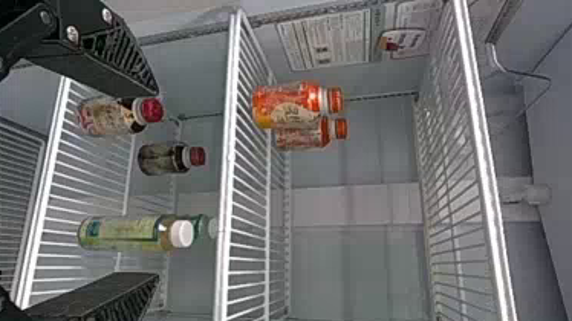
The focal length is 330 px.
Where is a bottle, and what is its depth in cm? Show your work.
Location: (152, 233)
Edges: (78, 233), (193, 233)
Size in pixels = 193 - 78 = 115 px
Physical size ≈ 18.1 cm
Distance = focal length × physical size / size in pixels = 330 × 18.1 / 115 = 51.9 cm
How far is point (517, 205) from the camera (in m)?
0.614
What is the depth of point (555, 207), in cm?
55.2
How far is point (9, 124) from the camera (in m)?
0.880
